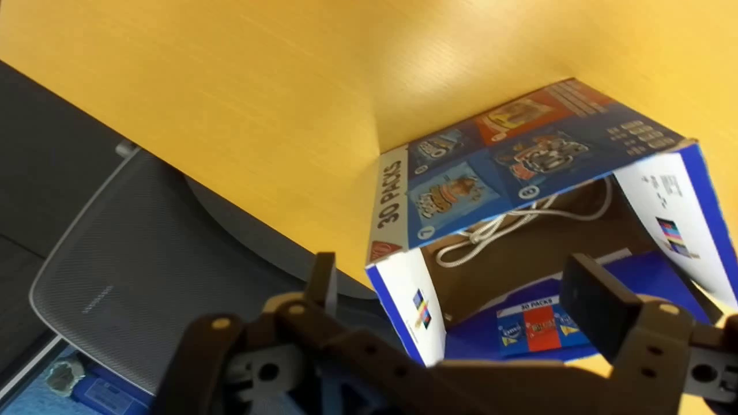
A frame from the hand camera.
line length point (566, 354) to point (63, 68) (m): 0.646
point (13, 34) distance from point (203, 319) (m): 0.613
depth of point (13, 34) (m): 0.514
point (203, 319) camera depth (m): 0.108
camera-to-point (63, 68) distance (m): 0.527
